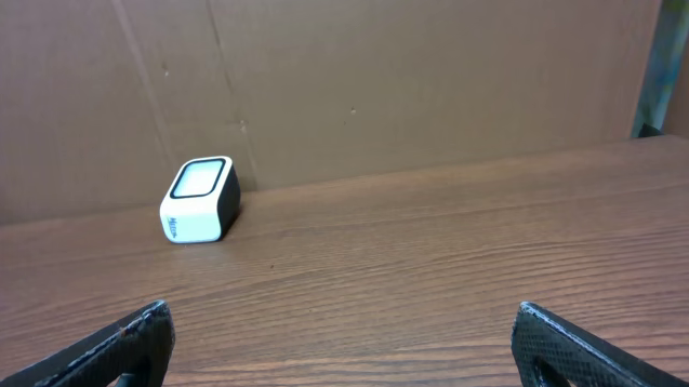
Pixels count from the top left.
The front-to-back separation from point x=213, y=281 back to point x=586, y=149 is 183mm.
Straight-line distance, the cardboard wall seen at x=431, y=85 to point x=586, y=149: 295mm.
A string stretched from point x=213, y=281 to point x=75, y=269 would measure 238mm.
Taking depth into account, point x=238, y=89 and point x=538, y=82 are 500mm apart.
